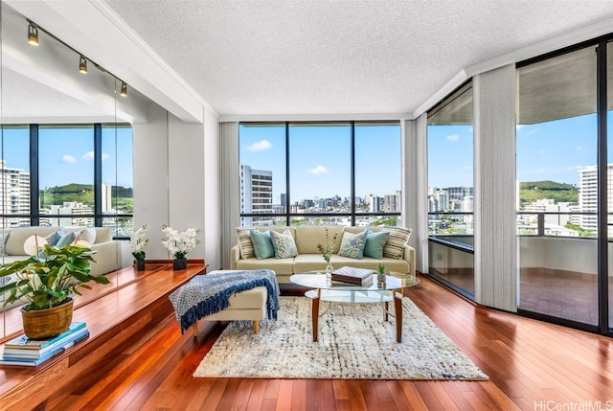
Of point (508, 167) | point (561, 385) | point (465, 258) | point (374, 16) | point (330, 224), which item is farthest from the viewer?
point (330, 224)

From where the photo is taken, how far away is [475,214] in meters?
3.59

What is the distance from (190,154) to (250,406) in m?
3.64

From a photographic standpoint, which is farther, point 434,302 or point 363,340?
point 434,302

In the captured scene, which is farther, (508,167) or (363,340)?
(508,167)

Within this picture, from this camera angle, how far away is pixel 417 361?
2326 mm

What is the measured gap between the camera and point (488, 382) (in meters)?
2.08

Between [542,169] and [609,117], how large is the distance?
2.14ft

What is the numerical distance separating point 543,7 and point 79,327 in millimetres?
4232

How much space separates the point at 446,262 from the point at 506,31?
9.67 ft

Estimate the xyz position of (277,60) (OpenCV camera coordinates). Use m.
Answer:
(-0.31, -1.53, 3.25)

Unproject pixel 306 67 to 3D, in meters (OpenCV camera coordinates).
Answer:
(0.01, -1.54, 3.42)

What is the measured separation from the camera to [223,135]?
211 inches

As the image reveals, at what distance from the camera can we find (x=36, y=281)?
2201 millimetres

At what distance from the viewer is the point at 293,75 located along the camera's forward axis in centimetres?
362

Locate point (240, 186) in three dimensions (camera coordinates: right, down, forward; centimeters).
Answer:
(-116, -34, 541)

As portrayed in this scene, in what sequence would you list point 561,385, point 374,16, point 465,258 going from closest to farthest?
point 561,385 < point 374,16 < point 465,258

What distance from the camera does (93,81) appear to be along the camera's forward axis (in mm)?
3016

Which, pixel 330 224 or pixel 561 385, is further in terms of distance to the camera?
pixel 330 224

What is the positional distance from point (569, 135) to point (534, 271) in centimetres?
140

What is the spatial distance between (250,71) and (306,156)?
220 cm

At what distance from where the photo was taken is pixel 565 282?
9.99ft

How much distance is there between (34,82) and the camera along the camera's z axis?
91.0 inches
